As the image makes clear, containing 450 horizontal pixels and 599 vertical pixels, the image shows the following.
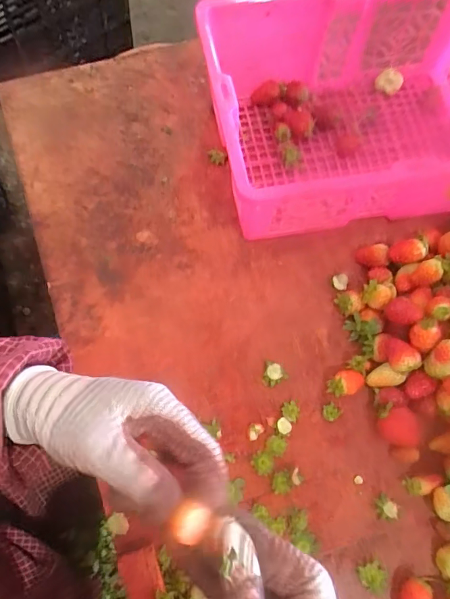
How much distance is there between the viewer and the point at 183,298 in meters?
0.41

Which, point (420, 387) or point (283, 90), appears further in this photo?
point (283, 90)

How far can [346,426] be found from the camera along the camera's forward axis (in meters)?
0.37

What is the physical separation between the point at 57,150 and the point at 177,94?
143 millimetres

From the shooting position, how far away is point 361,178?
363mm

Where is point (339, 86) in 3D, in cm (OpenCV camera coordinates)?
(11.9, -22.0, 51.8)

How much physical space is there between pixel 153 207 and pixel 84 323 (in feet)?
0.45

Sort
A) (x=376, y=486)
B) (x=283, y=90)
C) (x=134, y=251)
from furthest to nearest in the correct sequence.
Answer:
(x=283, y=90) > (x=134, y=251) > (x=376, y=486)

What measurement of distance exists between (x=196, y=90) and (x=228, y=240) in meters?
0.18

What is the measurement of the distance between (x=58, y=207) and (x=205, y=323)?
0.621 feet

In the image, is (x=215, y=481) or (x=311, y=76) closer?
(x=215, y=481)

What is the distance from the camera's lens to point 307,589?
177 millimetres

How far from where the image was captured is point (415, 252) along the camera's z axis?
39.9 cm

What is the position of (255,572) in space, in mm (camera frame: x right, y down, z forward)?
(13, 126, 179)

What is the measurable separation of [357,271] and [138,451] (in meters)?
0.29

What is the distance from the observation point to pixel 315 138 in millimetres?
492

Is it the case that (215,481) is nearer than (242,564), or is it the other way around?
(242,564)

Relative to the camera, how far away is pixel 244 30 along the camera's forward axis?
0.44m

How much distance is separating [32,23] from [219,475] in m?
0.87

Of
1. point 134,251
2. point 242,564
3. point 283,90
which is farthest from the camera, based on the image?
point 283,90

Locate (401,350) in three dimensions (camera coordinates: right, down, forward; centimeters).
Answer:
(14.0, 4.6, 35.5)

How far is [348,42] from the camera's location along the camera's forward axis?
0.48 metres

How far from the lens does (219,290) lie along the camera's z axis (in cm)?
40.5
